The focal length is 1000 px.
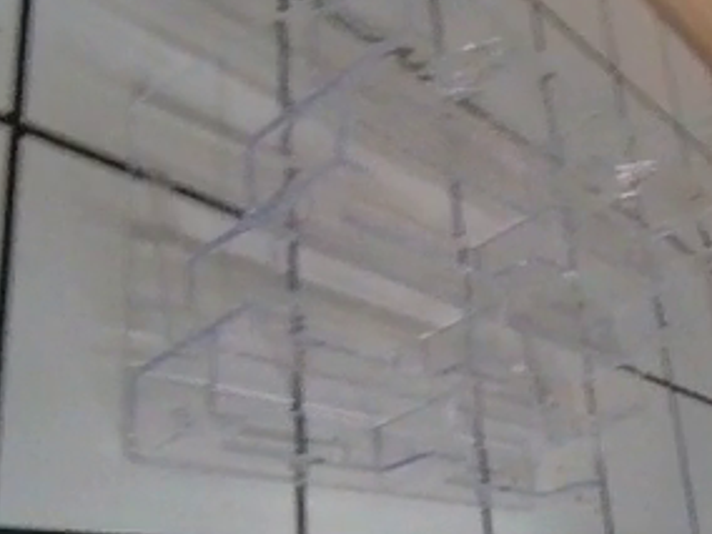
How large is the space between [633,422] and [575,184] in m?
0.123

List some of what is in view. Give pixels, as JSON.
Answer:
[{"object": "clear plastic tray", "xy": [387, 272]}]

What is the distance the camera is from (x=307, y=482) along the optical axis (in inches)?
11.56

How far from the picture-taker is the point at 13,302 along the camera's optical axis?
9.22 inches

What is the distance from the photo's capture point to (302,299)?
314mm

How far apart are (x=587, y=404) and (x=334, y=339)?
0.176m

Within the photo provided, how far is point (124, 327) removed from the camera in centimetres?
25.7

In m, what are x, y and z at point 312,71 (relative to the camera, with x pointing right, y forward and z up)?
(-0.016, 0.356, 0.070)

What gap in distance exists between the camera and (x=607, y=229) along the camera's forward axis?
0.522 m

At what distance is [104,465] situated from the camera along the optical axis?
9.47 inches

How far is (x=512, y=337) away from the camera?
412mm

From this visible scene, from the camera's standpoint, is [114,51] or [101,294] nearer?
[101,294]

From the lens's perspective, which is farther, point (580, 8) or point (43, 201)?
point (580, 8)

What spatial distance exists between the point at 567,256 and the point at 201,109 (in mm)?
231

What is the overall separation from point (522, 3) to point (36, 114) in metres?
0.334

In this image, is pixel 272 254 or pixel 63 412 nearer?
pixel 63 412

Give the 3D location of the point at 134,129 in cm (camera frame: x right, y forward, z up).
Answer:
(-6.2, 27.9, 3.9)

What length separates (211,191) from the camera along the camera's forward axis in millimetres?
297
